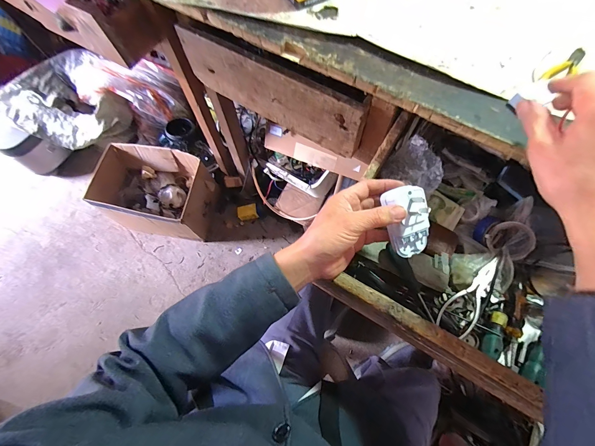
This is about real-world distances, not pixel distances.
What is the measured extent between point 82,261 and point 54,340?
28.6cm

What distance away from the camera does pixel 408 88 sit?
0.36 meters

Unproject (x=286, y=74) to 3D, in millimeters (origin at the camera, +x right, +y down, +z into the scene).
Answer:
(-18, -250, 472)

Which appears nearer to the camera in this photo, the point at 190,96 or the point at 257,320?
the point at 257,320

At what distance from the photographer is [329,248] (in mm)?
313

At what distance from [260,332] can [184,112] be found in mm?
1181

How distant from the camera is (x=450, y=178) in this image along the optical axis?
461mm

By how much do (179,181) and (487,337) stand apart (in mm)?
1079

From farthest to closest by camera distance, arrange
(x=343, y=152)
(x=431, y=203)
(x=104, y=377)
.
(x=343, y=152), (x=431, y=203), (x=104, y=377)

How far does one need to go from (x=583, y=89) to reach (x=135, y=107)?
51.44 inches

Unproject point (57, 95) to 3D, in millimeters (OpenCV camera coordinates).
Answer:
(-923, -490, 1086)

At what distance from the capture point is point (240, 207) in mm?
1151

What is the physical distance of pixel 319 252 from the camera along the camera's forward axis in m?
0.32

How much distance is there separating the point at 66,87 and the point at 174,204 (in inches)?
25.76

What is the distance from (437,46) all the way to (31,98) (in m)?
1.39

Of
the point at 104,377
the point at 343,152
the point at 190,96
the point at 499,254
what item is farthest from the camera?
the point at 190,96

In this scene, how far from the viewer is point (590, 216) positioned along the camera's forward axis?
0.710ft

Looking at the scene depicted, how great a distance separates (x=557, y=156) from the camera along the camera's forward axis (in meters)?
0.23

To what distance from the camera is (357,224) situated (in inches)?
12.30

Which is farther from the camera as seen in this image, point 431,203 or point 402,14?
point 431,203

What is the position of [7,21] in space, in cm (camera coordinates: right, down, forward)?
(-129.8, -90.1, 126.3)

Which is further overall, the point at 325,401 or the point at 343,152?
the point at 343,152

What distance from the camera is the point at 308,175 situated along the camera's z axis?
2.933 feet
